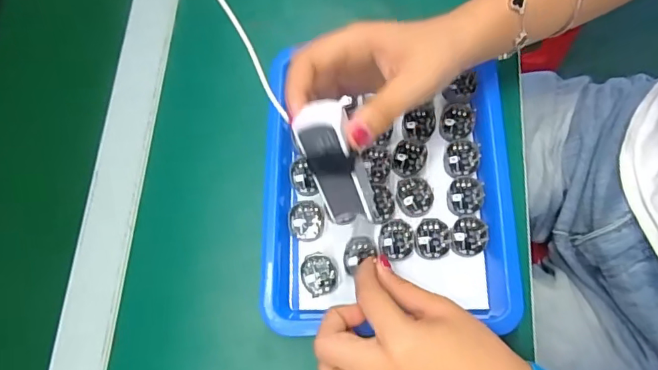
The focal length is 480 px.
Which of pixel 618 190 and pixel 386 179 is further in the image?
pixel 618 190

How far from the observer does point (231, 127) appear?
398 millimetres

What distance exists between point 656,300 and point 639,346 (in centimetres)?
4.8

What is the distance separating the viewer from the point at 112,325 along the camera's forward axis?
337 mm

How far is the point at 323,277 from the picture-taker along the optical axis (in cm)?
34.0

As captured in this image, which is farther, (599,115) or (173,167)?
(599,115)

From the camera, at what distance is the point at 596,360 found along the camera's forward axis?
397 mm

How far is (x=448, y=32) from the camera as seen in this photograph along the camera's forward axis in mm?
303

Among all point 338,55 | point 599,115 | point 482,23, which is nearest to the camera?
point 338,55

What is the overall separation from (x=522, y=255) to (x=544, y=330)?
0.12m

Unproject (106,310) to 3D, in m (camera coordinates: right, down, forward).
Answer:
(-0.159, 0.089, 0.341)

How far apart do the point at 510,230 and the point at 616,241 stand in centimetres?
10.9

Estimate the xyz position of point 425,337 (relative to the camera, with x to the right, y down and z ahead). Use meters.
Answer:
(0.053, 0.084, 0.264)

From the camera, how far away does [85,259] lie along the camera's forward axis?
357 millimetres

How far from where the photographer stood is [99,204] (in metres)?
0.37

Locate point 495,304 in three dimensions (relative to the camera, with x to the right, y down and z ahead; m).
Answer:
(0.113, 0.081, 0.323)

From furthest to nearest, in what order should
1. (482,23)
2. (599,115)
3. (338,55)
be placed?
(599,115) → (482,23) → (338,55)

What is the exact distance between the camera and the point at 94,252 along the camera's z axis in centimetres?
35.8

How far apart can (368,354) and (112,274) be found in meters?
0.20

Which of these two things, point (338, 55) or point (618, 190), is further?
point (618, 190)

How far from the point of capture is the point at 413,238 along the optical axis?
34.5cm

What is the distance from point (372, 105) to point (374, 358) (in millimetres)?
144

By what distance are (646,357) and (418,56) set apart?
32.9 centimetres
